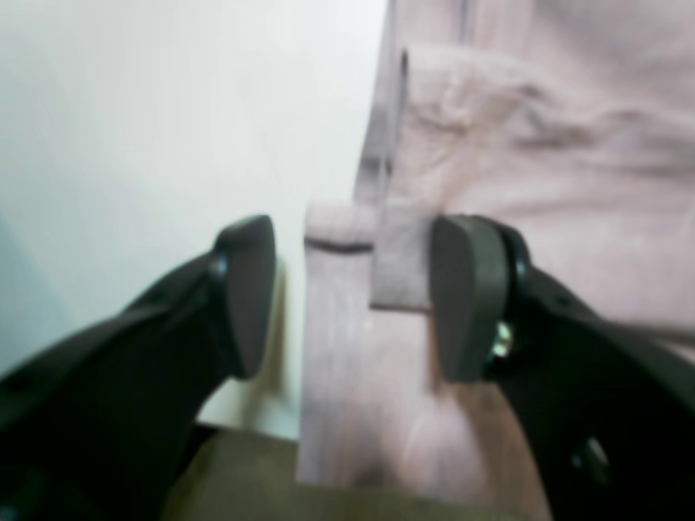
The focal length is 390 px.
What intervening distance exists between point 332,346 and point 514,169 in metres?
0.08

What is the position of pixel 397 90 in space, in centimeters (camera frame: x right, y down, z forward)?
(1.6, -5.2, 12.0)

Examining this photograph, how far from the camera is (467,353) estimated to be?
0.285 feet

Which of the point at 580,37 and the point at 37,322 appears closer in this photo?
the point at 580,37

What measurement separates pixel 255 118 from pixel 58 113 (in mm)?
75

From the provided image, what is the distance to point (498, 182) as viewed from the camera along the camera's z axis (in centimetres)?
12.6

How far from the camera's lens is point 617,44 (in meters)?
0.11

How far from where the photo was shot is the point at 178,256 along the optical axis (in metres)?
0.14

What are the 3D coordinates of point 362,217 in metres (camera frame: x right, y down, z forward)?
(0.005, -0.014, 0.128)

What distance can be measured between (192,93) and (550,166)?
11.9 cm

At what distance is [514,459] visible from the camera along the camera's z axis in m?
0.12

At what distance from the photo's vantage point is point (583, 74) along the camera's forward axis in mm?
115

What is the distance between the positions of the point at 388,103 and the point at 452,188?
33 mm

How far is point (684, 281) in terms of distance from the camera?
12.2cm

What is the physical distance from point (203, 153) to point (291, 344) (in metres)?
0.07

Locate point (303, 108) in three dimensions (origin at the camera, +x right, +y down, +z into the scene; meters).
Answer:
(-0.014, -0.049, 0.127)

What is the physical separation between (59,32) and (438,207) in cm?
14.3

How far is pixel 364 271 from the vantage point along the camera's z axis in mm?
128

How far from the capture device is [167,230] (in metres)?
0.14
